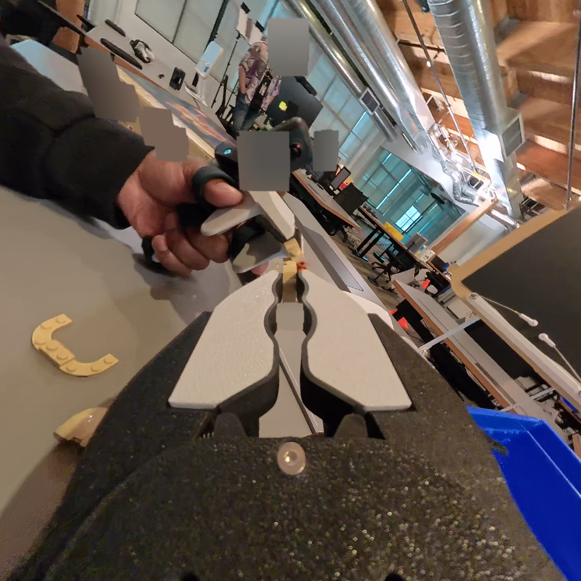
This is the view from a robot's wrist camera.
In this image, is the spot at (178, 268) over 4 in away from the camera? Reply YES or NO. YES.
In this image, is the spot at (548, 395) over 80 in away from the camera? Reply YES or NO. YES.
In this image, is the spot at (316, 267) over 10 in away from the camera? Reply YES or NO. YES.
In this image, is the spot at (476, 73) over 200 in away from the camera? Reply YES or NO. NO.
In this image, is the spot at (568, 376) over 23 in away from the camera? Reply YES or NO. NO.
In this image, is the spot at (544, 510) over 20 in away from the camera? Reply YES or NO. NO.
